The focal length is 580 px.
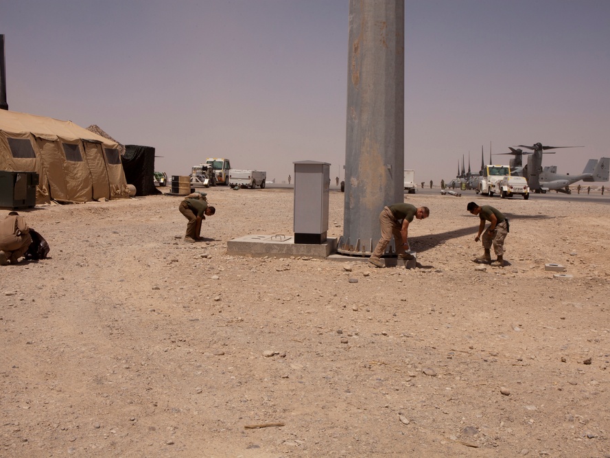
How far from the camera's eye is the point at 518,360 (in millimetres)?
5737

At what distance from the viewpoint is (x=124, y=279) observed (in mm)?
8727

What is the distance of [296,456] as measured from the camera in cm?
374

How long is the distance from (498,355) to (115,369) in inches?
147

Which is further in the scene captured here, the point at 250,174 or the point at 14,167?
the point at 250,174

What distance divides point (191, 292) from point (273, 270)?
68.0 inches

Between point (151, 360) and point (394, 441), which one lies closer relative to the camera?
point (394, 441)

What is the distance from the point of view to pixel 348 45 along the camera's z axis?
10.6 m

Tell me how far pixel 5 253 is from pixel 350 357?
6519 mm

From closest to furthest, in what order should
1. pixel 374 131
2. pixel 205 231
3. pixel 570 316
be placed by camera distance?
pixel 570 316, pixel 374 131, pixel 205 231

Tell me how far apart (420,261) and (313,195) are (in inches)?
92.2

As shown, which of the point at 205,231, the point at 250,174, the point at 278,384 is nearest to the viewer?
the point at 278,384

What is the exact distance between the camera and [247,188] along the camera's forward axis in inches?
1619

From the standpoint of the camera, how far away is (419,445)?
3.93m

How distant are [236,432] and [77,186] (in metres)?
20.9

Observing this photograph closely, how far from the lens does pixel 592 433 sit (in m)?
4.12

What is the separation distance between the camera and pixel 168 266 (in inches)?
373

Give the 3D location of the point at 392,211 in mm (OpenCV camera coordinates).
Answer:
(1521, -309, 10036)

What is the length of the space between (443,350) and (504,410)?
1461 mm

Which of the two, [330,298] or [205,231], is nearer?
[330,298]

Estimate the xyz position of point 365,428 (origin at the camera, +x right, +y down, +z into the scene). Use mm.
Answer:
(433, 1432, 4149)

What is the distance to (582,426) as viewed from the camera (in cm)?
424

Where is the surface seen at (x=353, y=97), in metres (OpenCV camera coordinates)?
(0.87, -2.39, 10.53)
